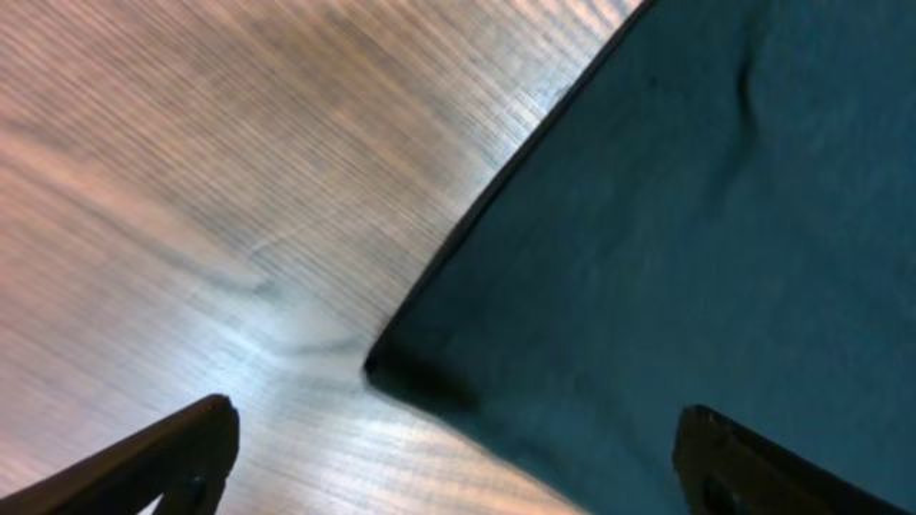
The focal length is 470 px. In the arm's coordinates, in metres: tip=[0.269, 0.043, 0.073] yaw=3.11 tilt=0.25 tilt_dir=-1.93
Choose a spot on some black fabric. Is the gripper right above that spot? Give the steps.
Black fabric: pixel (673, 271)
Spot straight below the gripper: (438, 299)
Offset right in the picture ≈ 0.091 m
Offset up in the picture ≈ 0.011 m
Picture right, in the arm's axes = (cos(yaw), sin(yaw)) = (cos(3.11), sin(3.11)) = (-1.000, 0.032)
Picture up, in the arm's axes = (-sin(yaw), cos(yaw)) = (-0.032, -1.000)
Move = offset right × picture right + offset up × picture up = 0.091 × (-1.000, 0.032) + 0.011 × (-0.032, -1.000) = (-0.091, -0.008) m
New position = tip + move = (0.269, 0.043) + (-0.091, -0.008) = (0.178, 0.035) m
Distance to move = √((-0.091)² + (-0.008)²) = 0.091 m
Lined up (within 0.02 m)? 0.091 ≥ 0.02, so no
